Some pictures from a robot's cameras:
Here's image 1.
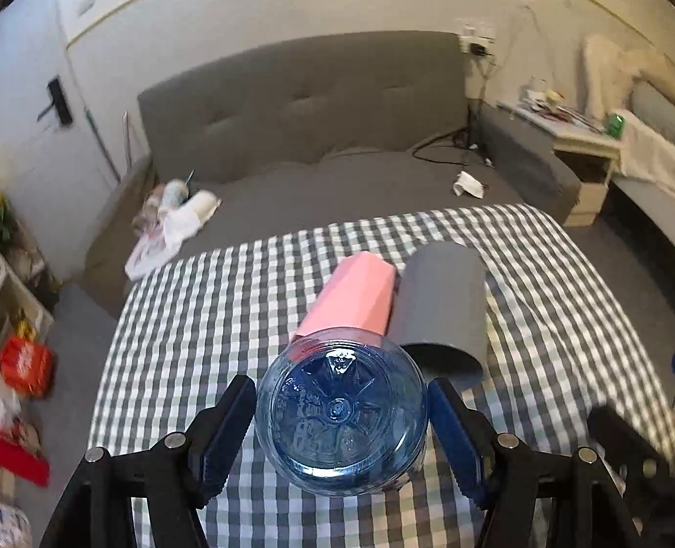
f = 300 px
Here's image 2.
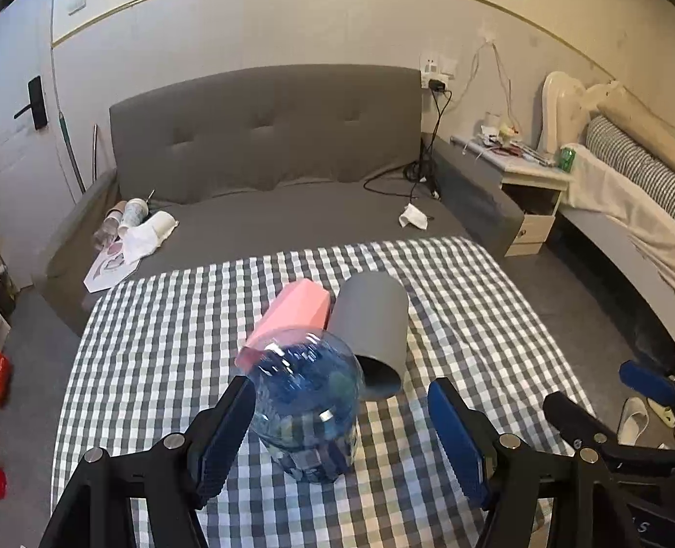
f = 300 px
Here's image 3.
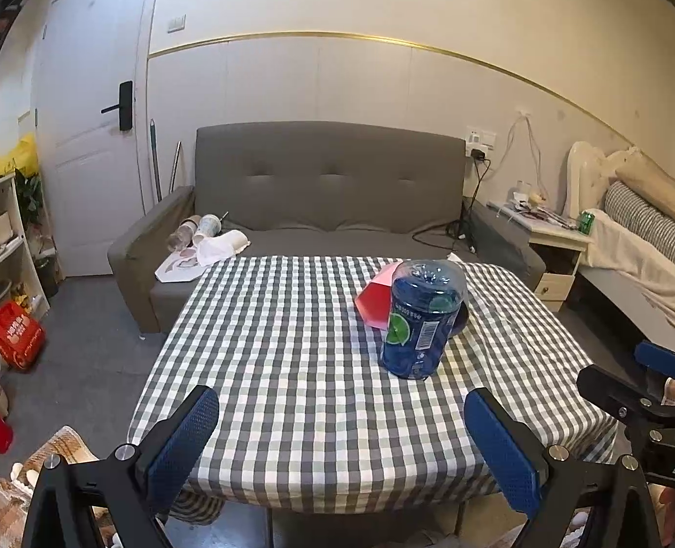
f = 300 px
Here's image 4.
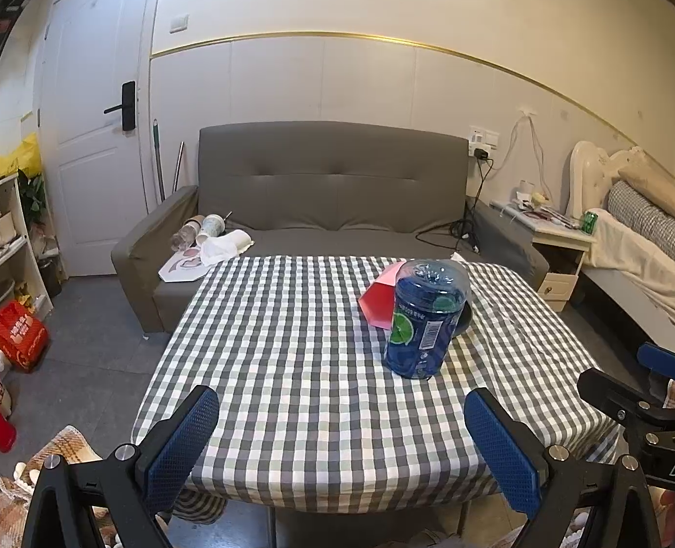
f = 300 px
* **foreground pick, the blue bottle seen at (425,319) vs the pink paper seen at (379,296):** the blue bottle
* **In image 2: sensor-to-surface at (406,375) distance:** 0.260 m
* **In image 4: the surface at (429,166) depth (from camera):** 1.174 m
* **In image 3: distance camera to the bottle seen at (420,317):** 0.256 m
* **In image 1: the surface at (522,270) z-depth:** 0.275 m
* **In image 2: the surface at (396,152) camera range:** 1.051 m
